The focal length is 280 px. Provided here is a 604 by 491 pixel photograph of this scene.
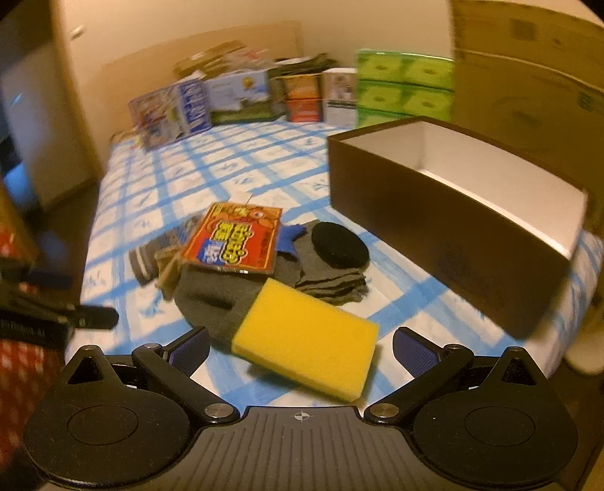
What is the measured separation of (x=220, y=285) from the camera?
29.0 centimetres

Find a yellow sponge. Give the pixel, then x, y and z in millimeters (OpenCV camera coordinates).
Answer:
(306, 338), at (5, 62, 223)

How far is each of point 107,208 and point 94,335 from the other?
422mm

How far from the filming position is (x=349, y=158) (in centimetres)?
35.3

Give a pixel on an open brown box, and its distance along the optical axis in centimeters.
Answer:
[453, 219], 25.4 centimeters

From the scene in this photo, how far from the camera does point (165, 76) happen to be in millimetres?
1304

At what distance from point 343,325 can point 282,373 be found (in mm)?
65

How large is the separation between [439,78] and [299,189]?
44.0 cm

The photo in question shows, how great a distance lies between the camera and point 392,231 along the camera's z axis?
347 millimetres

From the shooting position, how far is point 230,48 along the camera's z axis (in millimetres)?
1263

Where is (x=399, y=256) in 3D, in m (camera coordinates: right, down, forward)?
(0.126, -0.007, 0.348)

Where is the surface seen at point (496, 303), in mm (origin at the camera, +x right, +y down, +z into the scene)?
(205, 44, 242)

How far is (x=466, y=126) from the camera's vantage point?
0.50 m

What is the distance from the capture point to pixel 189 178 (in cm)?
61.7

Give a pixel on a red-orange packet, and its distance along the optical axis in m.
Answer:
(234, 238), 0.337 m

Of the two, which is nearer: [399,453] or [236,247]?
[399,453]

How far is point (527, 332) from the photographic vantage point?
0.726 ft

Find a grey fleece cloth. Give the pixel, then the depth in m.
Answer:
(211, 298), 0.290 m

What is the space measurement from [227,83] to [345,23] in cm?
91.5

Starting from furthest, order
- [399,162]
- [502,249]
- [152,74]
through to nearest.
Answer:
[152,74], [399,162], [502,249]

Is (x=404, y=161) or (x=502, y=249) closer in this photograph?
(x=502, y=249)
